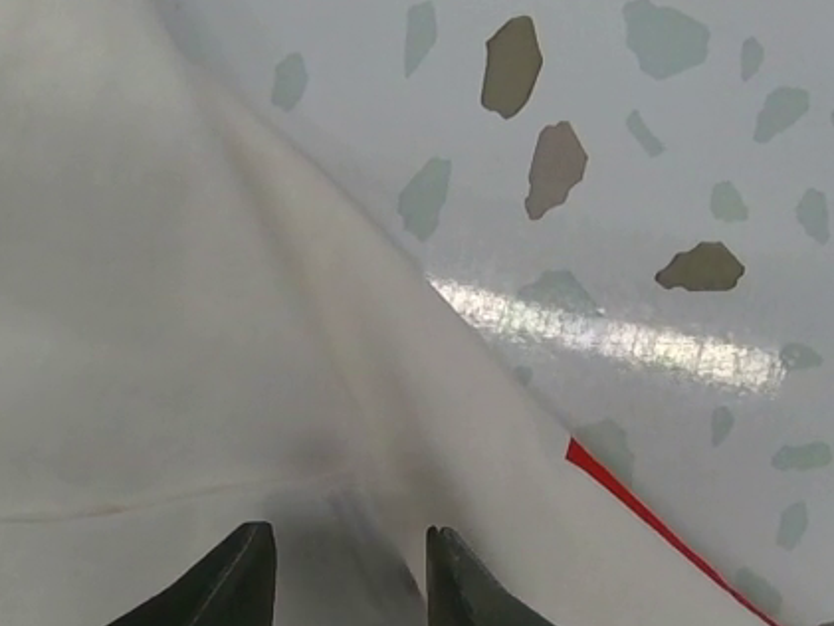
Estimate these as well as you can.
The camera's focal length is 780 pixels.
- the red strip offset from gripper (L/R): 5.0 centimeters right
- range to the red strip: 17.1 centimeters
